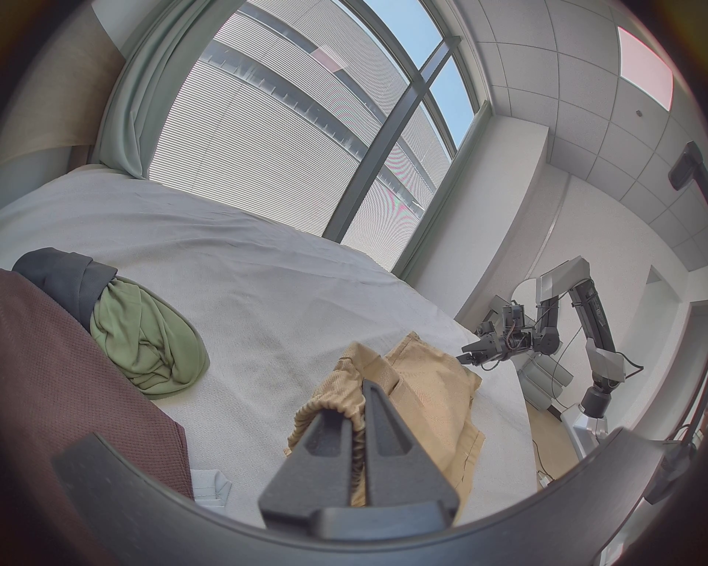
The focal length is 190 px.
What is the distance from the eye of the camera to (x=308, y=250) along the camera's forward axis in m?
0.812

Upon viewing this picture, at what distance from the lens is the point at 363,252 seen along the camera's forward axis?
179.6cm

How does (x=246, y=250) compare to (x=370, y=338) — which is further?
(x=246, y=250)

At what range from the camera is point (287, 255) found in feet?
1.993

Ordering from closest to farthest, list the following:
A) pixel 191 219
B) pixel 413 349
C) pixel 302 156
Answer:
1. pixel 413 349
2. pixel 191 219
3. pixel 302 156

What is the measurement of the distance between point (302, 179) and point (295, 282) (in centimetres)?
99.1

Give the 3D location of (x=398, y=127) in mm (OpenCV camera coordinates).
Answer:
(353, -1221, 1217)

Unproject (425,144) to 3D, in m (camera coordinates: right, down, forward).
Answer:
(0.703, -1.358, 1.544)

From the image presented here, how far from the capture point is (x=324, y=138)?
1067mm

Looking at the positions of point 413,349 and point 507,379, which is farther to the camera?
point 507,379

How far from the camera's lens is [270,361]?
21.9 cm

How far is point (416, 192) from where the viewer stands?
5.921ft

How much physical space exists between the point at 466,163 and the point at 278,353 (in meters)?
2.654

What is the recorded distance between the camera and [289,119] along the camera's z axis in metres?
0.857

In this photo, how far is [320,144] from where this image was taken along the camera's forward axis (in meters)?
1.073

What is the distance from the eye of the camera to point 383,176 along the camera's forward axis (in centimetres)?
144.8

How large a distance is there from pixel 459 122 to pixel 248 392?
112.25 inches

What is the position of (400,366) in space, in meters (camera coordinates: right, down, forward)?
(0.084, 0.148, 0.321)

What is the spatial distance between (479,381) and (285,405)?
42.2 cm

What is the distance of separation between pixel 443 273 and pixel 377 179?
121.7 centimetres

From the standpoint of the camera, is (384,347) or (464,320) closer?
(384,347)

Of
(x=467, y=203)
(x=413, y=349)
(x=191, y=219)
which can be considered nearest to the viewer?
(x=413, y=349)

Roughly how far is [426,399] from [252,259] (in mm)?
465
